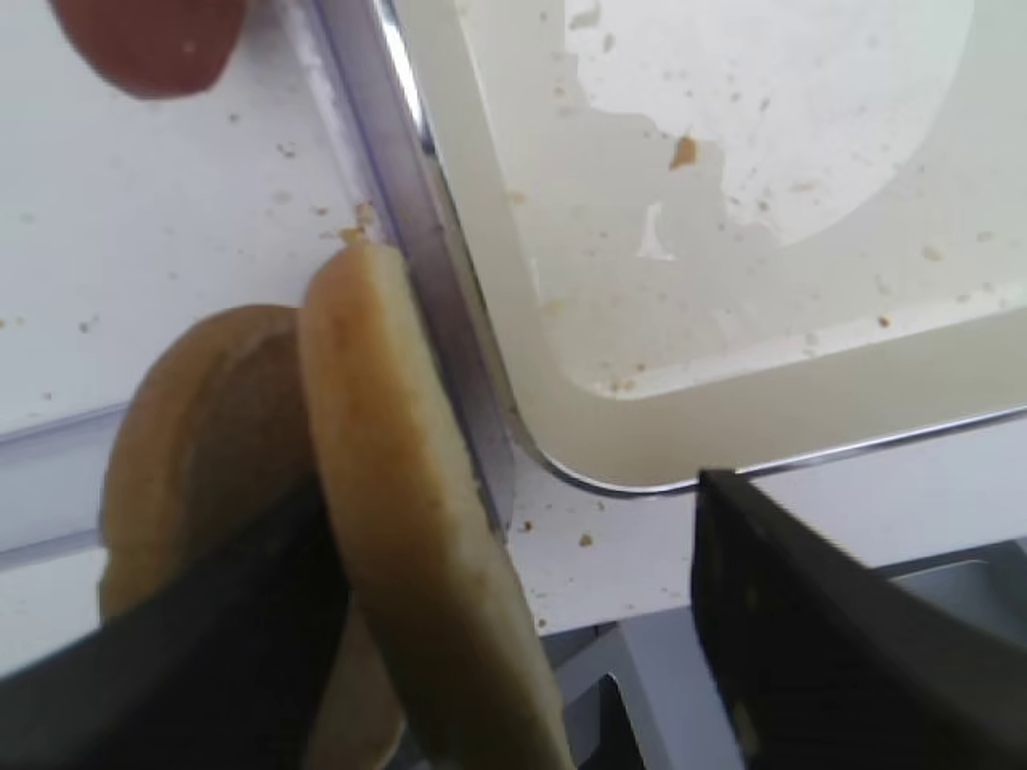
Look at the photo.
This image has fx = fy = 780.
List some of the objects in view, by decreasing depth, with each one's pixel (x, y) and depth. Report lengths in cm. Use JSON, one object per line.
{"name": "white plastic tray", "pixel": [698, 233], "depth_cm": 16.7}
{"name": "white plastic tray", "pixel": [125, 223], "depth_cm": 16.6}
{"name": "red tomato", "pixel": [145, 48], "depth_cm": 10.7}

